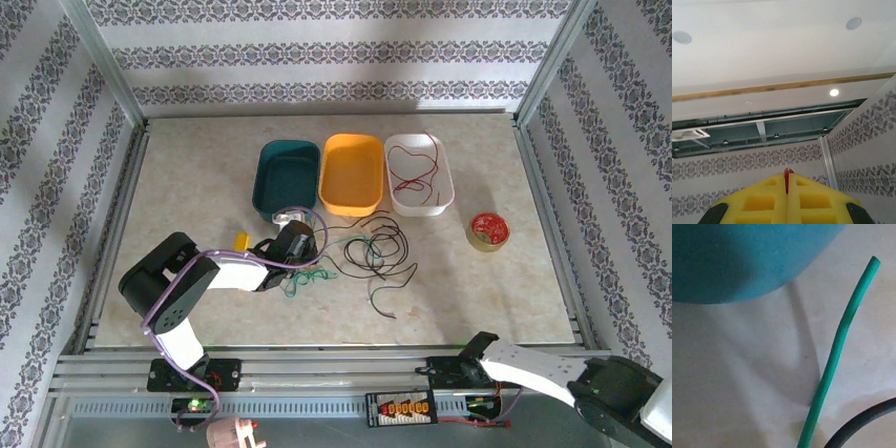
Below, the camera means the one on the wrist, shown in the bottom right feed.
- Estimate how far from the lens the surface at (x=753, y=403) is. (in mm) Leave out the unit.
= 102
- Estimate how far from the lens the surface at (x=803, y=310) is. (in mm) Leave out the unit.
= 117
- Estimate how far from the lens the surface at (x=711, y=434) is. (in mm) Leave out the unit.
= 95
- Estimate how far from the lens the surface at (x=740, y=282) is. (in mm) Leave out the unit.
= 91
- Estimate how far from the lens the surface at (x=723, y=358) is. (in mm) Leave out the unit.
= 104
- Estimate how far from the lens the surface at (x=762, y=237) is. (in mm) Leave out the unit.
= 69
